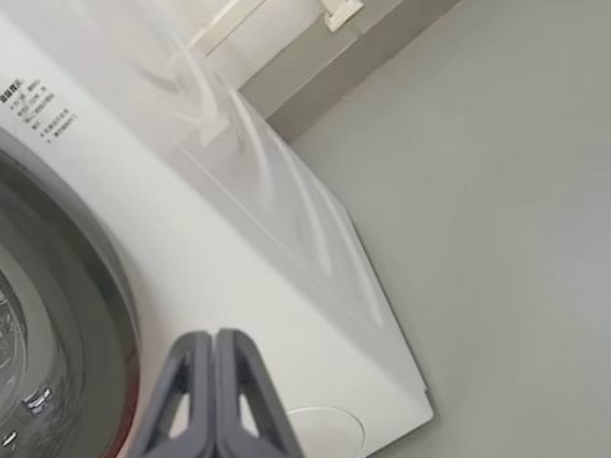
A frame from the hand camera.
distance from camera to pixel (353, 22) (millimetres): 1209
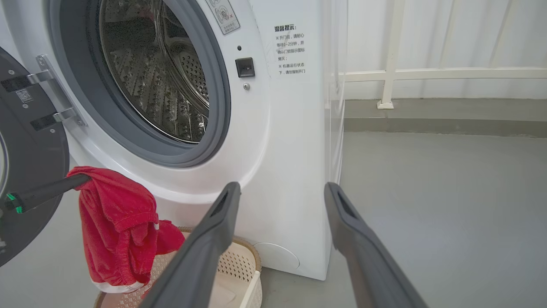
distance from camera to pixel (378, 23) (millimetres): 832
